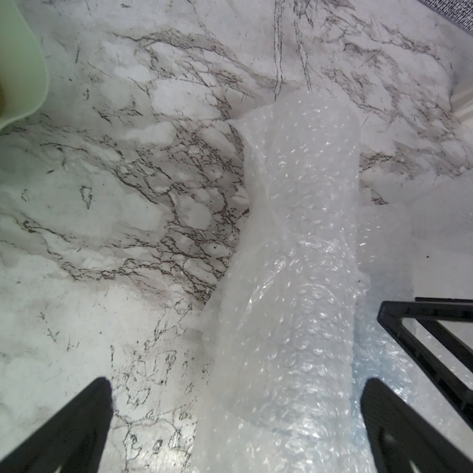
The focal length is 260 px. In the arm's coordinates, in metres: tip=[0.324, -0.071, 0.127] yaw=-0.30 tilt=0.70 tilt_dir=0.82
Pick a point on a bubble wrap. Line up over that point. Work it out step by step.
Bubble wrap: at (275, 416)
Where the gripper would land: (181, 333)
Error right in the image ≈ 0.035 m
Error up in the image ≈ -0.028 m
Image right, in the arm's axes = (cos(yaw), sin(yaw)) = (cos(-0.30), sin(-0.30)) = (0.955, -0.296)
Image up, in the arm's axes = (-sin(yaw), cos(yaw)) = (0.296, 0.955)
Move = error right * image right + error up * image up = 0.035 * (0.955, -0.296) + (-0.028) * (0.296, 0.955) = (0.025, -0.037) m
New position = tip + move = (0.324, -0.071) + (0.025, -0.037) = (0.349, -0.108) m
Length of the move = sqrt(0.025^2 + (-0.037)^2) = 0.045 m
Lined up before the move (within 0.02 m)? 0.045 >= 0.02, so no
